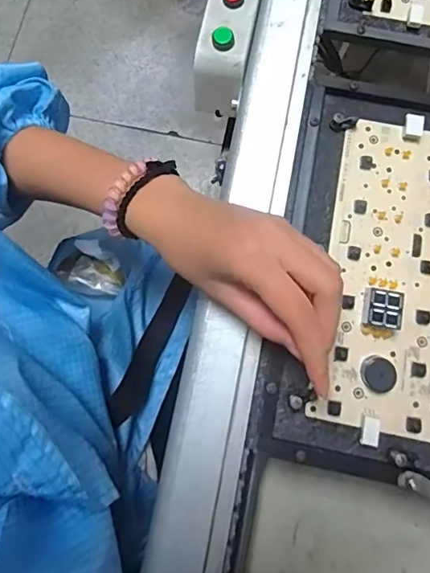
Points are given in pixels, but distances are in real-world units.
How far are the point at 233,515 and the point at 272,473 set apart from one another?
10.4cm

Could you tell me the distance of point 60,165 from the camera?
380mm

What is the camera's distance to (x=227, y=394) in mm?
354

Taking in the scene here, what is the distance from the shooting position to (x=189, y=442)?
351 millimetres

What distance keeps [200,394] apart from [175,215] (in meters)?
0.120

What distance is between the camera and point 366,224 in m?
0.353

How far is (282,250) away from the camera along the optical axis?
0.274 meters

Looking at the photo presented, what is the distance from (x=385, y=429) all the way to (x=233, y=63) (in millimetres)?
282

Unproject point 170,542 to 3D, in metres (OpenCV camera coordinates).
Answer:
(-0.025, 0.145, 0.353)

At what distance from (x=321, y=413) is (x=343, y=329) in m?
0.056

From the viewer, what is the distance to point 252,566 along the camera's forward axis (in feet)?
1.521

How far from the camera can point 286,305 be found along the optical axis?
10.70 inches

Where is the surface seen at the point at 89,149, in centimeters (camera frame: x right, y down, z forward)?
(-10.0, -11.4, 37.9)

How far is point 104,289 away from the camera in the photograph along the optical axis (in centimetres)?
54.3

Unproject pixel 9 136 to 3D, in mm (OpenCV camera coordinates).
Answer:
(-160, -121, 369)

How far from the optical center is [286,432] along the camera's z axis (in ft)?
1.173
